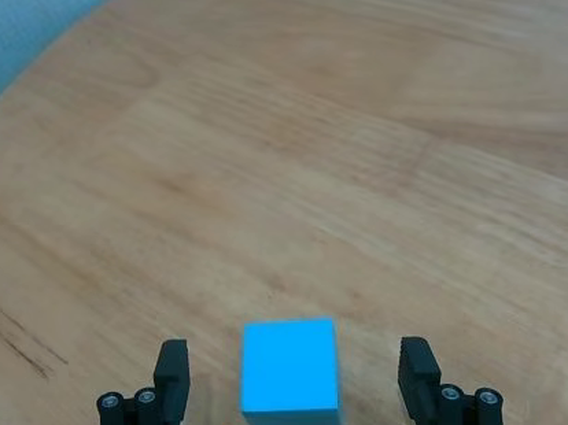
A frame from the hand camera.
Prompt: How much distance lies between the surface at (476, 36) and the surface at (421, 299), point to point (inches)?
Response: 6.9 inches

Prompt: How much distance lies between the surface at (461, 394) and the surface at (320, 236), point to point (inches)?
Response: 4.2 inches

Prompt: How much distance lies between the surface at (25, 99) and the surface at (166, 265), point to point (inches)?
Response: 7.0 inches

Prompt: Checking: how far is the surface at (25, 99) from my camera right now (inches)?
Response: 13.3 inches

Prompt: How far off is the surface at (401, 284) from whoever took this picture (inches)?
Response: 8.6 inches

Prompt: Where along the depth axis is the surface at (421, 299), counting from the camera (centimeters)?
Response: 21.3 centimeters

